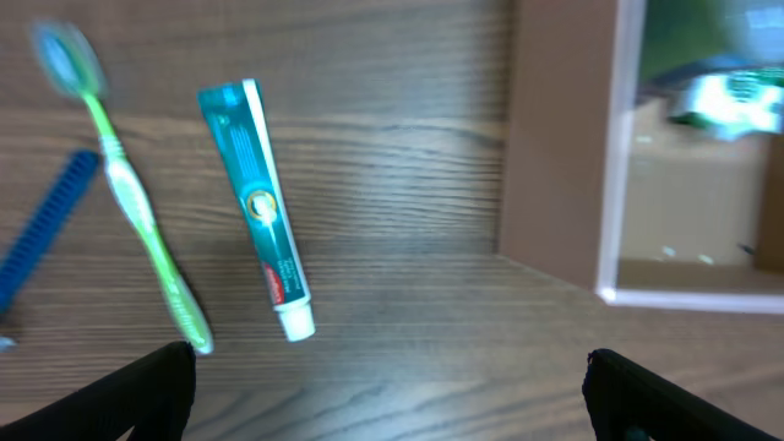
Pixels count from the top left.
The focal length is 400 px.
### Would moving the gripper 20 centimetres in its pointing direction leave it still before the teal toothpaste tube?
no

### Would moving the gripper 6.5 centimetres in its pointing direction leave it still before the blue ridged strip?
yes

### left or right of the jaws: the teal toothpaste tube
left

